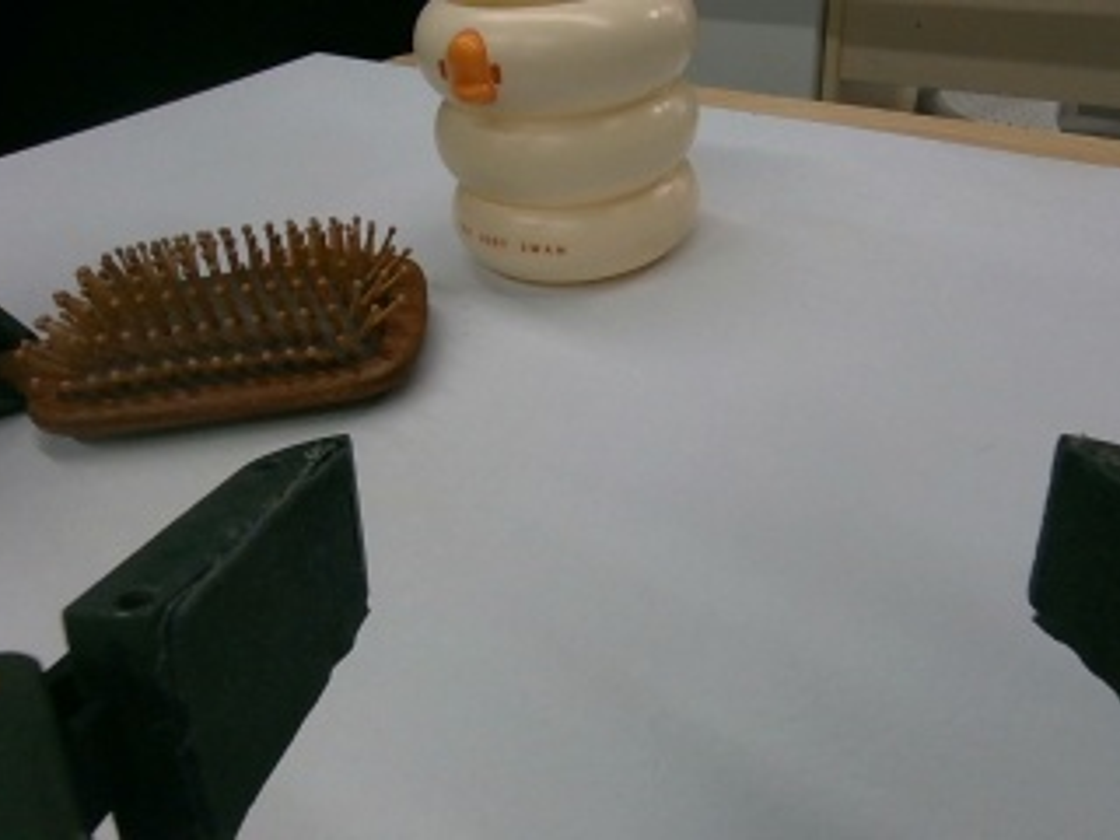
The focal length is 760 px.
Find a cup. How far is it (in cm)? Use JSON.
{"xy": [565, 131], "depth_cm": 26.2}
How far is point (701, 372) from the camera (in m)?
0.252
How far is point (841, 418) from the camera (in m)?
0.229
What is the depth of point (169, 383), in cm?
24.4
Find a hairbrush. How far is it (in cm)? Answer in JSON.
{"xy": [218, 323], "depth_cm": 24.9}
